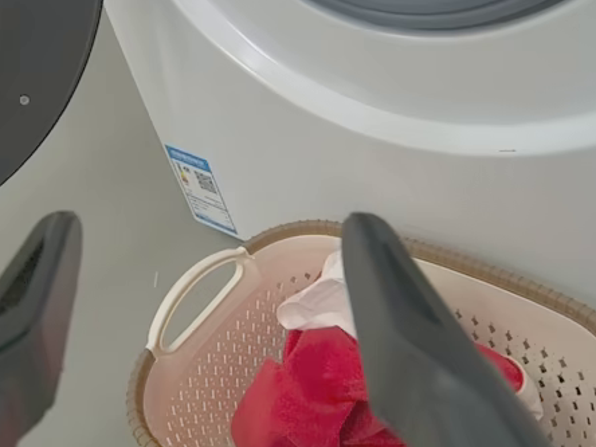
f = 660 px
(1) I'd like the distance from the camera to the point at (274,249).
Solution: Approximately 55.5 cm.
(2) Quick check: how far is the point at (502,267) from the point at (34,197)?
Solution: roughly 68.3 cm
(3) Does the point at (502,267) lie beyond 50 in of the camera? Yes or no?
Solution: No.
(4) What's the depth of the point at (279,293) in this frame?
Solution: The depth is 56.9 cm.
